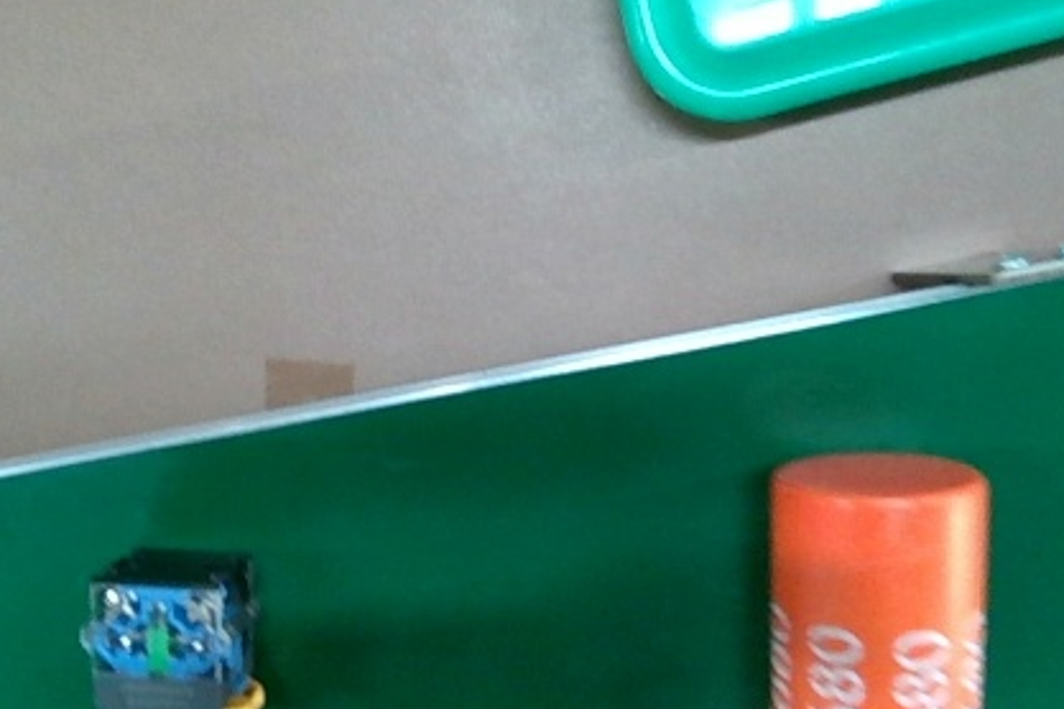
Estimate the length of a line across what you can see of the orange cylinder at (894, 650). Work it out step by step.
Real size ≈ 4.6 cm
Endpoints: (771, 650), (983, 650)
Size in pixels = 983 − 771 = 212 px
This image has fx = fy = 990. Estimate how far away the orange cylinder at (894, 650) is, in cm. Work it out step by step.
Distance from the camera = focal length × real size ÷ size in pixels = 990 × 4.6 ÷ 212 = 21.5 cm
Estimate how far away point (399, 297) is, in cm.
32.0
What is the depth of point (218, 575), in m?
0.249
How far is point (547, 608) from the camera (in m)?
0.260
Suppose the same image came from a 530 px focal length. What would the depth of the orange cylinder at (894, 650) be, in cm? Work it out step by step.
Distance from the camera = focal length × real size ÷ size in pixels = 530 × 4.6 ÷ 212 = 11.5 cm
